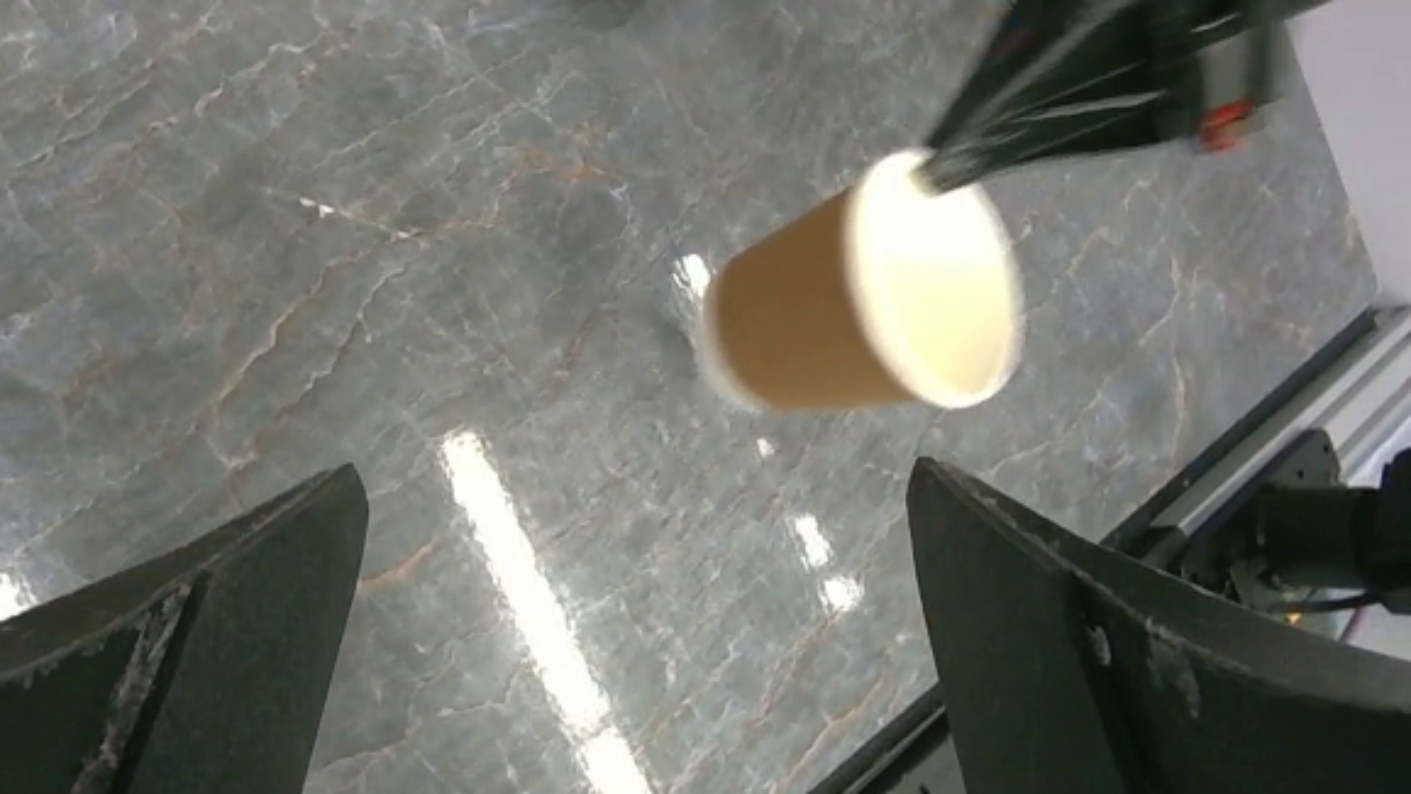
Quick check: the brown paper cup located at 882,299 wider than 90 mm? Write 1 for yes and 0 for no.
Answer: 0
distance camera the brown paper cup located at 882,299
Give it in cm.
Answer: 29.9 cm
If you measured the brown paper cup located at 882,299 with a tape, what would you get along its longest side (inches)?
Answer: 4.3 in
